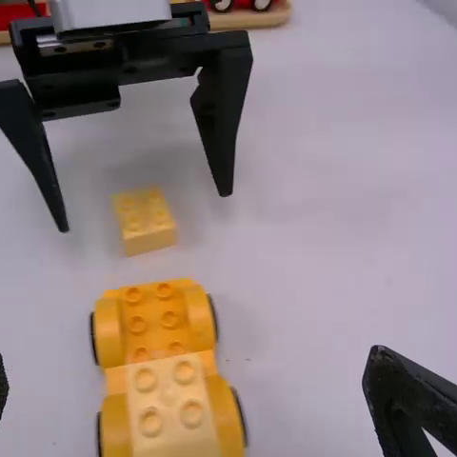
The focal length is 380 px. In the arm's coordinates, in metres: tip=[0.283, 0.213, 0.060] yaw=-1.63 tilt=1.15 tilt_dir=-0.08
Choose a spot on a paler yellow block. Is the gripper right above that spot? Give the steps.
Paler yellow block: pixel (143, 211)
Going straight down, the gripper lands at: (176, 426)
Gap right in the image ≈ -0.022 m
Gap up in the image ≈ 0.128 m
Image right, in the arm's axes = (cos(yaw), sin(yaw)) = (cos(-1.63), sin(-1.63)) = (-0.059, -0.998)
Image up, in the arm's axes = (-sin(yaw), cos(yaw)) = (0.998, -0.059)
Move = gap right × image right + gap up × image up = -0.022 × (-0.059, -0.998) + 0.128 × (0.998, -0.059) = (0.129, 0.014) m
Goal = tip + move = (0.283, 0.213) + (0.129, 0.014) = (0.412, 0.227) m
Distance to move = √(0.129² + 0.014²) = 0.130 m
Lined up (within 0.02 m)? 0.130 ≥ 0.02, so no
